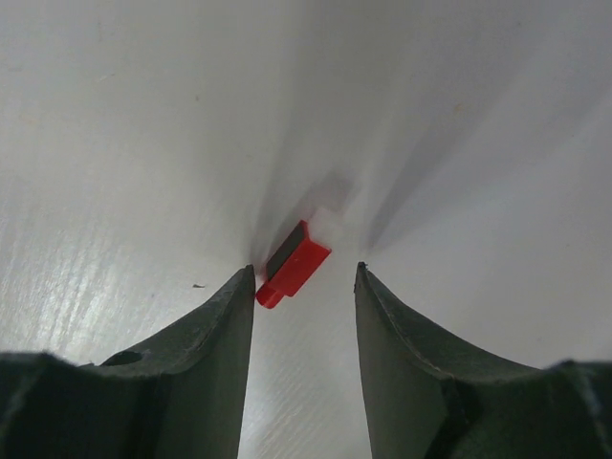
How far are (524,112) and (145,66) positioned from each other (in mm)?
117

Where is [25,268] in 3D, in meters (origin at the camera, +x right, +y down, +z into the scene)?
(-0.099, 0.014, 0.144)

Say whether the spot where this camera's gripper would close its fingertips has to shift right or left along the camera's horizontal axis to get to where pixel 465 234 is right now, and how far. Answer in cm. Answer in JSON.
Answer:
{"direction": "right", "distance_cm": 6.1}

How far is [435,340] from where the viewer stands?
3.29 inches

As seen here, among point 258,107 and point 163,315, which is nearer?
point 258,107

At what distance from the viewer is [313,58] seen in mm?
118

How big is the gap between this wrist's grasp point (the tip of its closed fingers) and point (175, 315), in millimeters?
55

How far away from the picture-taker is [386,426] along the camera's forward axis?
0.285 ft

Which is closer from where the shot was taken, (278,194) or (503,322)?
(278,194)

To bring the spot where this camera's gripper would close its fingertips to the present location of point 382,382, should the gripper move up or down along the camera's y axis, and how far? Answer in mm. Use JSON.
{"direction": "down", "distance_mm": 17}

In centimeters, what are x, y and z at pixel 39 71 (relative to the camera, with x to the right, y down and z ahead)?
(-7.3, -4.3, 11.2)

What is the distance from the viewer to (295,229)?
147 millimetres

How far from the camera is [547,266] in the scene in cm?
16.9

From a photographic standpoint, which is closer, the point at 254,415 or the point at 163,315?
the point at 163,315

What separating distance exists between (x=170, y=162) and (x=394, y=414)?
9.7cm

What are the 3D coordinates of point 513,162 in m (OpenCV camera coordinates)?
(0.072, -0.023, 0.142)

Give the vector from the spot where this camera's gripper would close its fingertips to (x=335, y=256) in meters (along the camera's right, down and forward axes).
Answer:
(0.011, -0.007, 0.006)

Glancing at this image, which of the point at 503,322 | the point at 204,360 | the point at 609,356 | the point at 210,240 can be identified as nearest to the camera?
the point at 204,360

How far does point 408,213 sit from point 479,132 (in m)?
0.036

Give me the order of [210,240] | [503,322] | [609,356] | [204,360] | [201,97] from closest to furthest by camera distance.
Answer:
[204,360] < [201,97] < [210,240] < [503,322] < [609,356]

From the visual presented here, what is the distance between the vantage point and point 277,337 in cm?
17.4

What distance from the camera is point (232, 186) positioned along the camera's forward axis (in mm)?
136

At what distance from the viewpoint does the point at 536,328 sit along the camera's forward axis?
18.9 cm

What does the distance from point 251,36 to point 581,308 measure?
0.594 ft

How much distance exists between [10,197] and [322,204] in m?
0.100

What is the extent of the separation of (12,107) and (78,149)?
0.77 inches

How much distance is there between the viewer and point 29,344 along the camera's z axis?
0.163m
